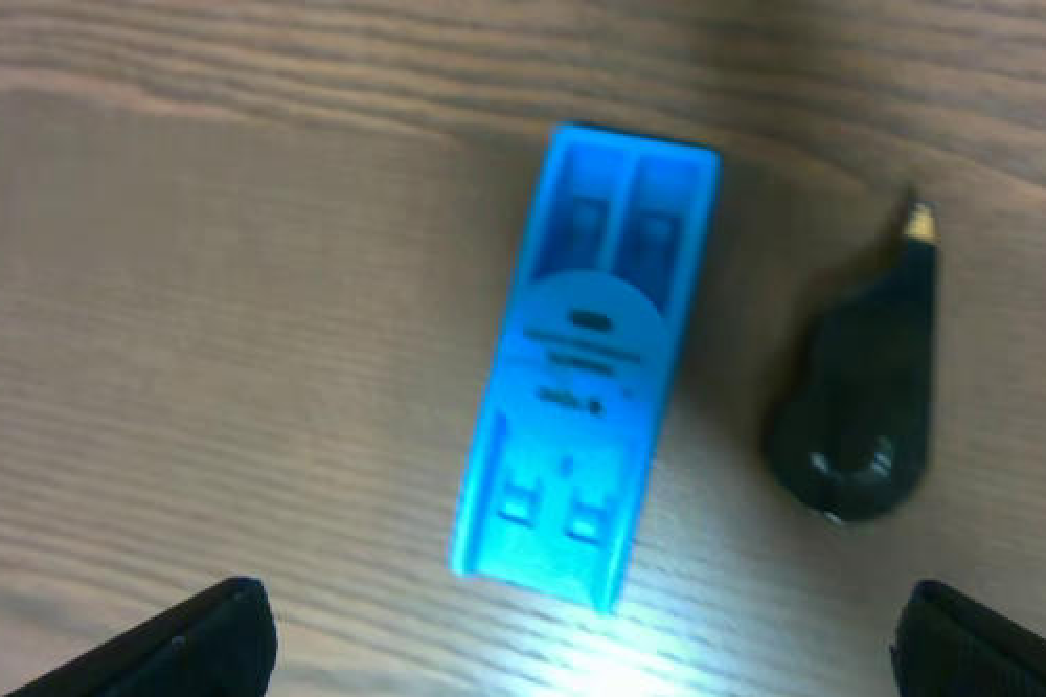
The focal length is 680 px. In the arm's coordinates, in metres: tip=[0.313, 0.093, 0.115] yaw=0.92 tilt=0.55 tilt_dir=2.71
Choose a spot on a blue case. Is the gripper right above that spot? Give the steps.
Blue case: pixel (626, 191)
Going straight down, the gripper lands at: (622, 523)
Offset right in the image ≈ 0.000 m
Offset up in the image ≈ 0.098 m
Image right, in the arm's axes = (cos(yaw), sin(yaw)) = (cos(0.92), sin(0.92)) = (0.606, 0.796)
Image up, in the arm's axes = (-sin(yaw), cos(yaw)) = (-0.796, 0.606)
Move = offset right · image right + offset up · image up = 0.000 · (0.606, 0.796) + 0.098 · (-0.796, 0.606) = (-0.078, 0.059) m
Target = tip + move = (0.313, 0.093) + (-0.078, 0.059) = (0.235, 0.152) m
Length of the move = √((-0.078)² + 0.059²) = 0.098 m
Lined up (within 0.02 m)? 0.098 ≥ 0.02, so no
